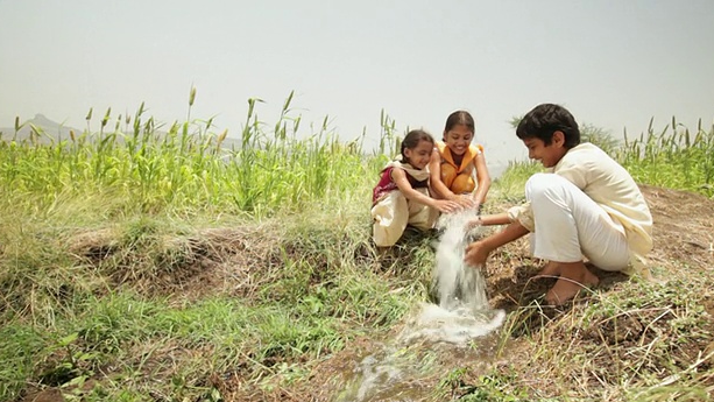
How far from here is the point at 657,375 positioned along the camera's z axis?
1.45 meters

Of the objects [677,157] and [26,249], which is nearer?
[26,249]

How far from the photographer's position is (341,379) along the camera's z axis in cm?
177

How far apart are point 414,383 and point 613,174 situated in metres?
1.12

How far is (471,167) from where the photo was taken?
2.73 m

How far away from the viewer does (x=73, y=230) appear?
267cm

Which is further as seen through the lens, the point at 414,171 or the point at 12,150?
the point at 12,150

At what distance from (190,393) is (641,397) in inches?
55.5

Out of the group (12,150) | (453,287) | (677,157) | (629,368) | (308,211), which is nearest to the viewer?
(629,368)

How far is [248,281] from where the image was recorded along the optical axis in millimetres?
2468

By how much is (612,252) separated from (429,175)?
0.98 meters

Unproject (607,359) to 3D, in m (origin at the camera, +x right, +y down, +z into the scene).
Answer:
(0.81, 0.51, 1.59)

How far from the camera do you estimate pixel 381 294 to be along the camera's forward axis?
92.5 inches

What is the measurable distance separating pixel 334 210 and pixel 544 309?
53.6 inches

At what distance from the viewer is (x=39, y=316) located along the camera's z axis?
7.26 ft

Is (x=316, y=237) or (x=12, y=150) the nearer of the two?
(x=316, y=237)

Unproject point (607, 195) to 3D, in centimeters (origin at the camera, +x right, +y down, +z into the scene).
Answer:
(98, -2, 192)

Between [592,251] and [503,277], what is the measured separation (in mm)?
582

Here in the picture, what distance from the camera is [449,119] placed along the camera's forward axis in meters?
2.58

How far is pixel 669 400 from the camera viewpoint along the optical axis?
123 cm

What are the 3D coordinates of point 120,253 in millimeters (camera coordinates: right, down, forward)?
(-1204, 267, 2498)

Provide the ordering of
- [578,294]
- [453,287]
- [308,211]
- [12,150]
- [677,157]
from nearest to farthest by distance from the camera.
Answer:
[578,294]
[453,287]
[308,211]
[12,150]
[677,157]

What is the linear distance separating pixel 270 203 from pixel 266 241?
566 mm
